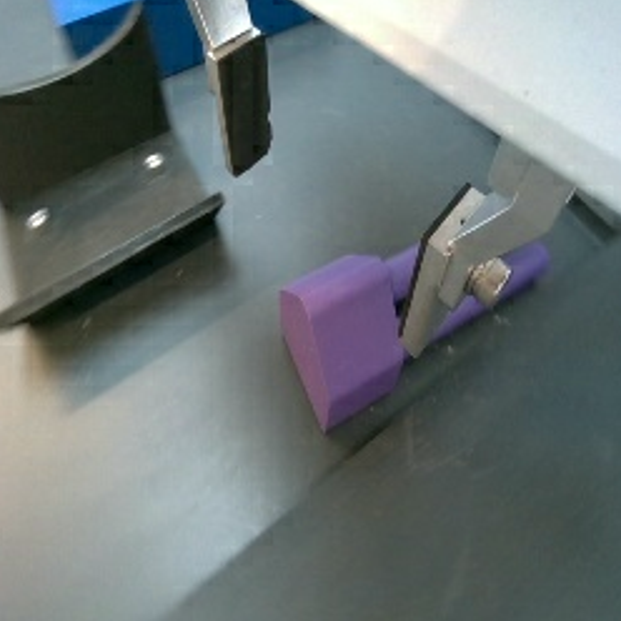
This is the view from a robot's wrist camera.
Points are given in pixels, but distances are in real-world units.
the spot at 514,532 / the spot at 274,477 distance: 4.1 inches
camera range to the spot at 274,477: 7.3 inches
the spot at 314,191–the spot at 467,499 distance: 7.0 inches
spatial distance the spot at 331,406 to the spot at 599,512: 3.8 inches
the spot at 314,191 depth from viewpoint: 10.4 inches
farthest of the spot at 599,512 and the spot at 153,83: the spot at 153,83
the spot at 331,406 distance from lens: 6.8 inches
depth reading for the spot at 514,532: 4.7 inches
